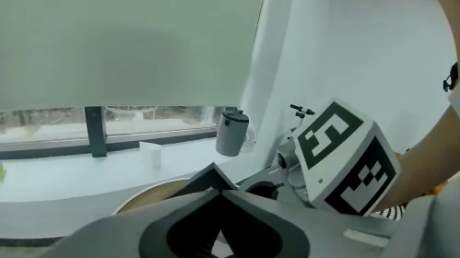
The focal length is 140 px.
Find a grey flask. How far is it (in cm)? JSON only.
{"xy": [233, 133], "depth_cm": 92.1}
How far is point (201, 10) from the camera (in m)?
0.63
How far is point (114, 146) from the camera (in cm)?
68.6
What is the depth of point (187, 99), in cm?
79.1
